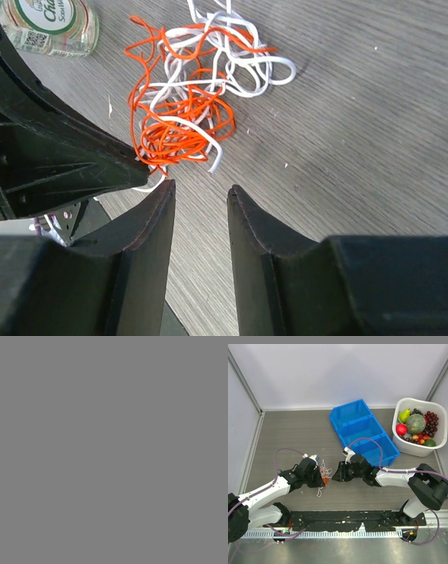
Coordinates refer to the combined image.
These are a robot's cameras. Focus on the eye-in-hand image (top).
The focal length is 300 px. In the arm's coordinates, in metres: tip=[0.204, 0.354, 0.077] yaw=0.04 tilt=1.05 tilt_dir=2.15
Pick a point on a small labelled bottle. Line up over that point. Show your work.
Small labelled bottle: pixel (46, 21)
Where the gripper would land: (262, 179)
Error right in the image ≈ -0.182 m
Error up in the image ≈ 0.130 m
Image right, in the arm's axes = (cos(yaw), sin(yaw)) = (cos(0.04), sin(0.04)) = (0.999, 0.040)
Image up, in the arm's axes = (-sin(yaw), cos(yaw)) = (-0.040, 0.999)
Move = error right · image right + error up · image up = -0.182 · (0.999, 0.040) + 0.130 · (-0.040, 0.999) = (-0.187, 0.123) m
Goal = tip + move = (0.204, 0.354) + (-0.187, 0.123) = (0.017, 0.477) m
Distance to move = √((-0.187)² + 0.123²) = 0.224 m
Already lined up (within 0.02 m)? 0.224 ≥ 0.02, so no
